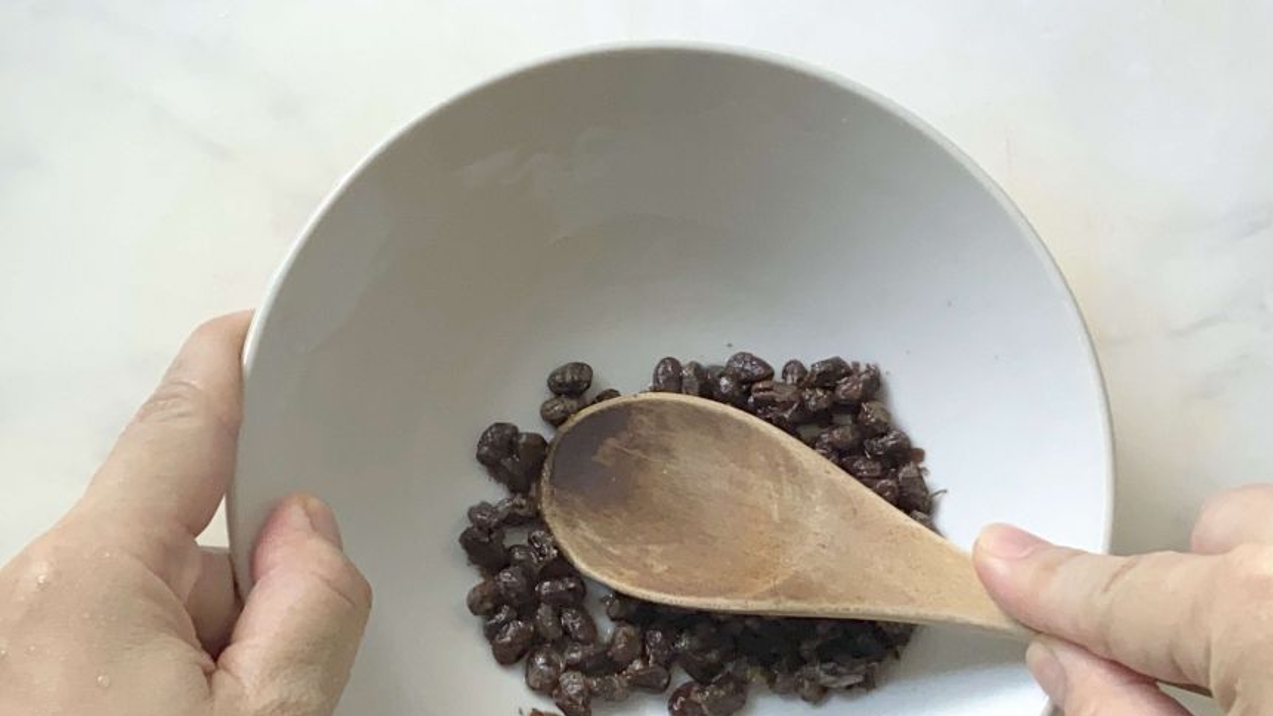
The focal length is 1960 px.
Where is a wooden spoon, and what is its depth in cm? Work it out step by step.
Position in the image: (741, 521)
Edges: (546, 463), (1025, 632)
Apparent size = √((1025 - 546)² + (632 - 463)²) = 508 px
Actual size ≈ 10.5 cm
Depth = focal length · actual size / apparent size = 1960 · 10.5 / 508 = 40.5 cm
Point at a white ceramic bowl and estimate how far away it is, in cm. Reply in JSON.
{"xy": [626, 290], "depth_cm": 43.3}
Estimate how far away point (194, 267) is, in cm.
42.5
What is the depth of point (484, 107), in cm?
38.0
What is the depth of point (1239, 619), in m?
0.322
